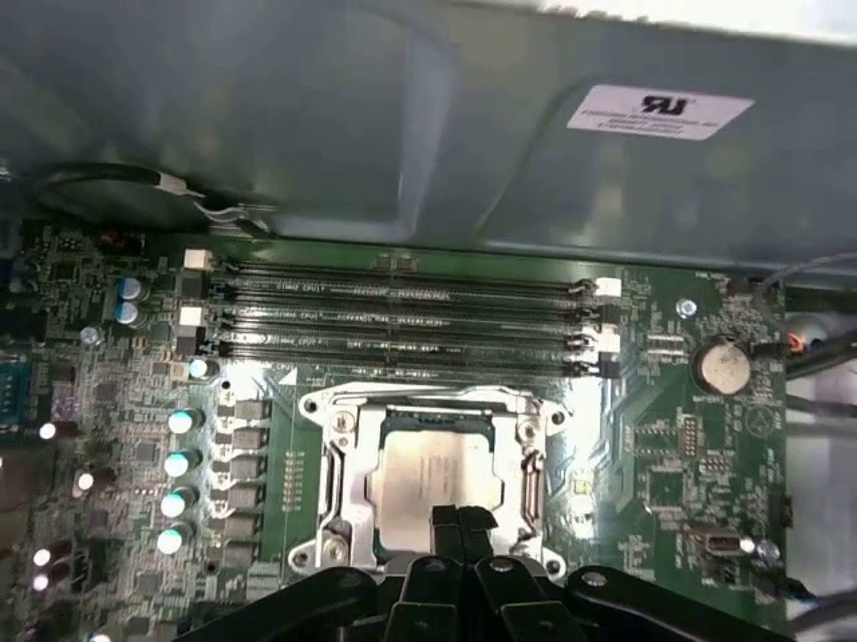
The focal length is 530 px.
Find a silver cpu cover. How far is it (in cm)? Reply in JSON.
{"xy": [409, 448], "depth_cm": 19.2}
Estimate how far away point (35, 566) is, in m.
0.177
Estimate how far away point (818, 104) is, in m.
0.097
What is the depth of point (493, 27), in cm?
8.1
